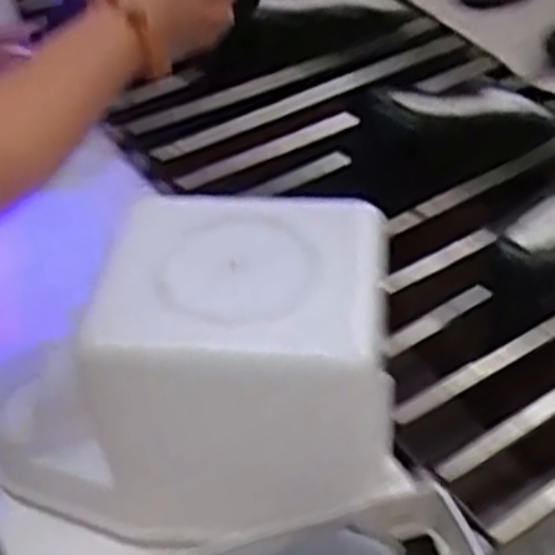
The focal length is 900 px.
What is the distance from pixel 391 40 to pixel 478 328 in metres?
0.512

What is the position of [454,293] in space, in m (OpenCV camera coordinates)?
(0.150, 0.014, 0.753)

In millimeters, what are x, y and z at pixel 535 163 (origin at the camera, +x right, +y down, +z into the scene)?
(255, -113, 880)

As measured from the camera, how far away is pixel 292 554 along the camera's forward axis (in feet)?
1.537

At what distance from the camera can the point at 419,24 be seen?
3.681 feet

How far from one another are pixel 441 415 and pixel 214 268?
0.248m

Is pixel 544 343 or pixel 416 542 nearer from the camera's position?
pixel 416 542

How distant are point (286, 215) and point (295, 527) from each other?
0.565ft

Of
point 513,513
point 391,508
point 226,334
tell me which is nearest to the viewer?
point 226,334

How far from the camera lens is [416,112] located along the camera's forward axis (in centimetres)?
79.9

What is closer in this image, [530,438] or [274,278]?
[274,278]

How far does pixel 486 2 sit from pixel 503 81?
303 mm

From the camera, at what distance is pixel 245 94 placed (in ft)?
3.409

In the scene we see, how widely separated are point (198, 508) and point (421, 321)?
27.4 centimetres

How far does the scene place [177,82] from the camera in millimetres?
1009

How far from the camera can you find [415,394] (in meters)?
0.658

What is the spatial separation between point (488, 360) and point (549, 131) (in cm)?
30.6

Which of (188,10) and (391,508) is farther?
(188,10)

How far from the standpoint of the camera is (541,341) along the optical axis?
27.50 inches

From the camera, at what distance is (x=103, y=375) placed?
0.465 metres

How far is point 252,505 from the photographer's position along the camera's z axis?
0.495 m

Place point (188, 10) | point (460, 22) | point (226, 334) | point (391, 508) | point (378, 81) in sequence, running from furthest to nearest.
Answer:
point (460, 22) > point (378, 81) > point (188, 10) > point (391, 508) > point (226, 334)

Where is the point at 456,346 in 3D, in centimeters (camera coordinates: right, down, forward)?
(14.0, 5.4, 69.7)
